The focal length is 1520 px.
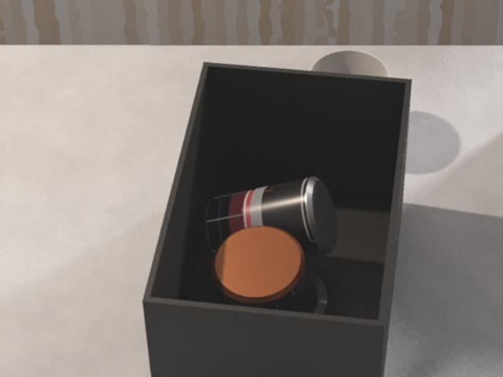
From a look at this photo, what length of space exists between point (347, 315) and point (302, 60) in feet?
1.226

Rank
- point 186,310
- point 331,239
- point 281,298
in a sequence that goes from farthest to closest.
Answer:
point 331,239 > point 281,298 > point 186,310

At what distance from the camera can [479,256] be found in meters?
1.507

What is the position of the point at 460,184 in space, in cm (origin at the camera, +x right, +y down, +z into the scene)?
(21.7, -0.4, 157.5)

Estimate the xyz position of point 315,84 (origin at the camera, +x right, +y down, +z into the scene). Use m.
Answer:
(0.061, -0.099, 1.453)

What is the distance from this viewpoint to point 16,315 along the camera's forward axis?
1.467 meters

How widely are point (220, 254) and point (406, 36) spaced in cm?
81.6

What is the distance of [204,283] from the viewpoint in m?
1.486

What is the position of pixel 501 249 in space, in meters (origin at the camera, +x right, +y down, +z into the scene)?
(0.249, 0.061, 1.513)

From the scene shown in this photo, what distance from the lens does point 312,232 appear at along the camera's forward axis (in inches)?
55.02

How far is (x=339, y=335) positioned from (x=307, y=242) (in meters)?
0.171

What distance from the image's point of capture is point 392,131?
1.482 m

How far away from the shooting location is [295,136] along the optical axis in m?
1.507

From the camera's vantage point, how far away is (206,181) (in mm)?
1514

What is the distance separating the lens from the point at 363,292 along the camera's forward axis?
1.474m

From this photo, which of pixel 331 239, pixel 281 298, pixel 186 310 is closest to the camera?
pixel 186 310

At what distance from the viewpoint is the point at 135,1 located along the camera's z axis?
6.798ft

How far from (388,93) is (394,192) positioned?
147 millimetres

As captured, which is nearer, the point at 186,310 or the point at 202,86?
the point at 186,310

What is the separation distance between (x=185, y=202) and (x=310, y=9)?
739mm

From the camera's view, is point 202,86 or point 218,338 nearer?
point 218,338

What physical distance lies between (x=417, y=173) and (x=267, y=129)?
18.2 centimetres

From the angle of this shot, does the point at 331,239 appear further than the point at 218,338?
Yes
